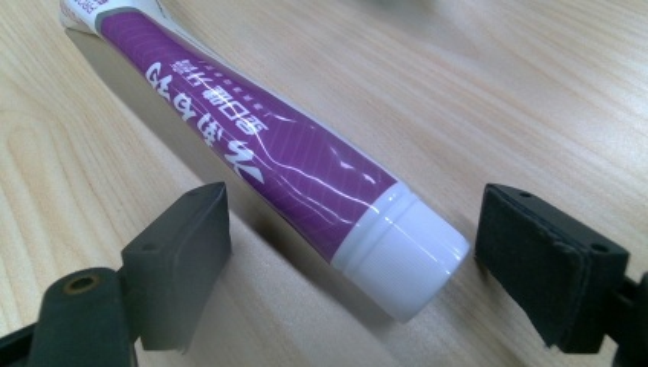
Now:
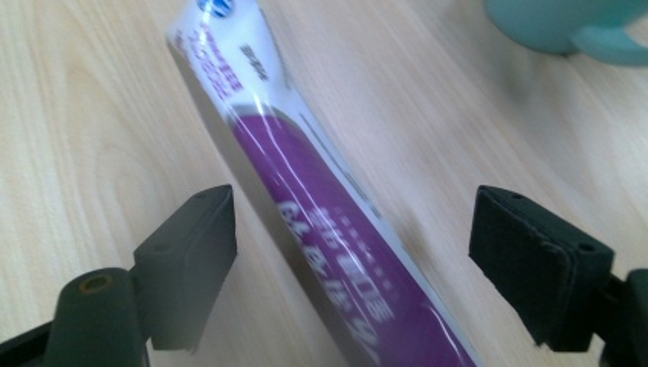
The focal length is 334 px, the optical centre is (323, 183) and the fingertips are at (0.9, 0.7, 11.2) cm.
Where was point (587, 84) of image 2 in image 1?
out of view
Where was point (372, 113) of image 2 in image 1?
[257, 40]
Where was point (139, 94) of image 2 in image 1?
[37, 68]
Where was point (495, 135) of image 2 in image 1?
[375, 32]
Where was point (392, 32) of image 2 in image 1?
out of view
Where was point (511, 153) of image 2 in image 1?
[392, 42]
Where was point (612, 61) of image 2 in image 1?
out of view
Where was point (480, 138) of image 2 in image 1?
[361, 37]
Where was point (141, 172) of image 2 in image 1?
[35, 124]
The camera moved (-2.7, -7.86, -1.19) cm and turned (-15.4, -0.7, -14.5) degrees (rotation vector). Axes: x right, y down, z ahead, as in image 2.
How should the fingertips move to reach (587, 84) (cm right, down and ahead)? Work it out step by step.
Same point in image 1: out of view, so can't triangulate
Depth by eye ≈ 15.1 cm
Right of the camera ≈ 12.1 cm
Down from the camera ≈ -4.5 cm
From the fingertips = (right, down, depth) - fingertips = (12.1, -4.5, 15.1) - (0.9, 0.7, 11.2) = (11.2, -5.2, 3.9) cm
Is that point where the fingertips would close? no
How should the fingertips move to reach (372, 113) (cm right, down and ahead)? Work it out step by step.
Same point in image 1: (257, 40)
Lens distortion: small
With the camera's turn undone = (257, 40) rotated by (15.4, 0.7, 14.5) degrees = (307, -97)
Disparity in y = -97 - 113 = -210 px
Pixels from centre = -97 - 183 = -280 px
Depth = (focal length × move down - pixels from centre × move ahead) / disparity = (334 × (-7.86) - (-280) × (-1.19)) / (-210) = (-2625.24 - 333.2) / (-210) = -2958.44 / (-210) = 14.1 cm
Right of the camera = (x - centre x) × depth / focal length = (372 - 323) × 14.1 / 334 = 2.1 cm
Down from the camera = (y - centre y) × depth / focal length = (113 - 183) × 14.1 / 334 = -3.0 cm
From the fingertips = (right, down, depth) - fingertips = (2.1, -3.0, 14.1) - (0.9, 0.7, 11.2) = (1.2, -3.7, 2.9) cm
Is that point where the fingertips would close? no
